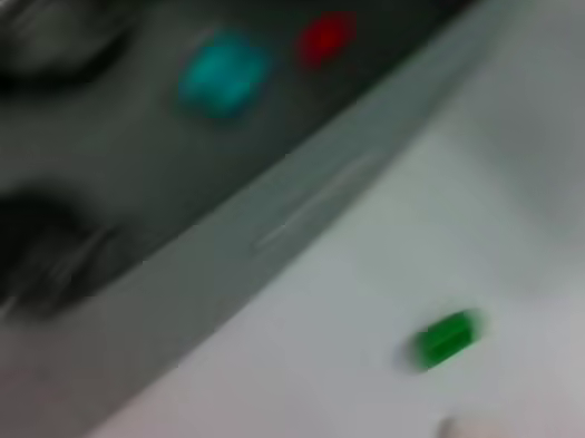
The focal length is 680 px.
1. What's the range from the camera to the small green block?
31.9 cm.
2. would the small green block be more than 4 cm across
No.
3. what length is the small green block
3.6 cm.
